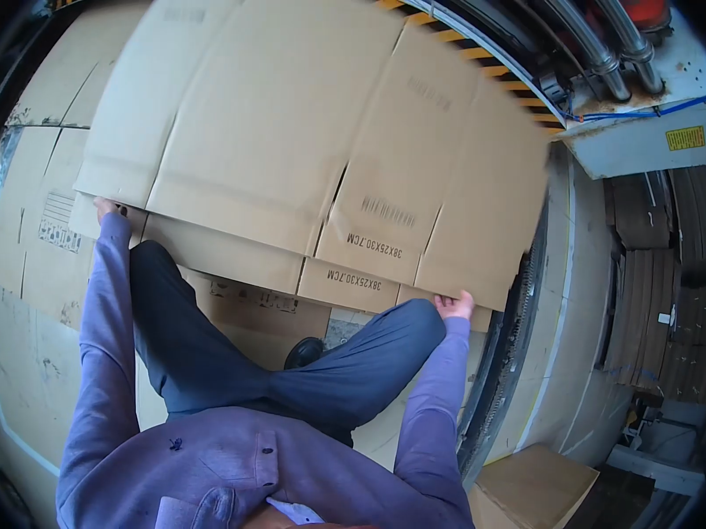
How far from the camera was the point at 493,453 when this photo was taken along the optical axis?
110.6cm

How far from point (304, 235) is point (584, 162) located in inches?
53.03

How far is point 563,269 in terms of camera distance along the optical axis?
1.25 meters

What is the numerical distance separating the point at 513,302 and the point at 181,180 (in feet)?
3.79

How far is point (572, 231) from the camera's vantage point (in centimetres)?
129.8

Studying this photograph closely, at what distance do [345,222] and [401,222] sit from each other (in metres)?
0.13

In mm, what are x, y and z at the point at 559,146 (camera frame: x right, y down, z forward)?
(1329, -768, 1244)

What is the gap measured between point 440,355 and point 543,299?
1.06 metres

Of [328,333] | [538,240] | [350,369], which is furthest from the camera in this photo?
[538,240]

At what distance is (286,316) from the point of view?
0.72 metres

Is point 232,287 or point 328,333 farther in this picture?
point 328,333

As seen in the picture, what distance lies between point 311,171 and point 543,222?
980 mm

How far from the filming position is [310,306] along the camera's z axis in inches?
29.18

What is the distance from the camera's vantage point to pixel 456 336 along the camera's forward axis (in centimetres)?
51.8

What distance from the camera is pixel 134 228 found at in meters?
0.44

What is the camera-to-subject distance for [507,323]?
0.96 meters

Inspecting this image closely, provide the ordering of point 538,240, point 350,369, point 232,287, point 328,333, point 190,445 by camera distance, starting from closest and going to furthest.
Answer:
point 190,445 → point 350,369 → point 232,287 → point 328,333 → point 538,240

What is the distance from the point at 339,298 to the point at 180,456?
1.577 feet

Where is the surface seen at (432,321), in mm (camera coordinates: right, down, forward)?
(160, 115, 523)

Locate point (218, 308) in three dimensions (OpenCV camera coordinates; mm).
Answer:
(-360, 117, 653)

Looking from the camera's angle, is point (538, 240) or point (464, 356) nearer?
point (464, 356)

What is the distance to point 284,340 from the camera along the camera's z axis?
2.348ft

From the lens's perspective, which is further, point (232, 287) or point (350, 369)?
point (232, 287)
